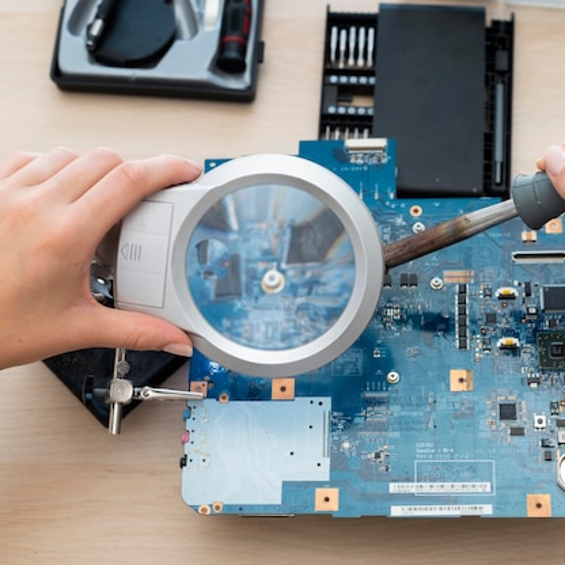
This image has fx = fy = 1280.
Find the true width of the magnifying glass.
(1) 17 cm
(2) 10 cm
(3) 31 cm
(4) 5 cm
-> 2
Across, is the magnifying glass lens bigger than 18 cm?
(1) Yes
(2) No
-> 2
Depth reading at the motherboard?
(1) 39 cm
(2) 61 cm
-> 2
